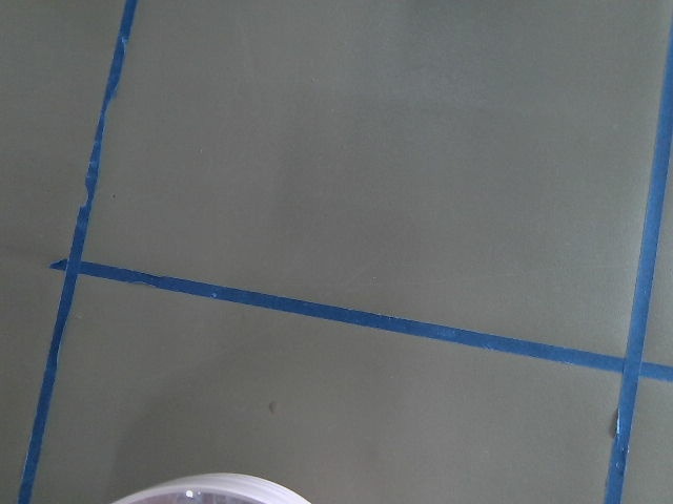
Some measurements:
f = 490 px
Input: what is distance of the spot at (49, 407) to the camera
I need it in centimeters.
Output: 36.1 cm
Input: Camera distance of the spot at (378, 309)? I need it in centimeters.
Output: 34.1 cm
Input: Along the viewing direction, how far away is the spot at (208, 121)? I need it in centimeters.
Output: 36.6 cm
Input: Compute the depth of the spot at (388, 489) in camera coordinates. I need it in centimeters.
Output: 33.1 cm
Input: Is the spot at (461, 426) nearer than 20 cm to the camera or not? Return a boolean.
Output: false
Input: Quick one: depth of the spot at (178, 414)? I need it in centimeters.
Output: 35.1 cm
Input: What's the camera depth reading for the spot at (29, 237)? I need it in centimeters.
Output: 37.4 cm
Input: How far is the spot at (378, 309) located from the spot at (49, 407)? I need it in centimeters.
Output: 25.5 cm
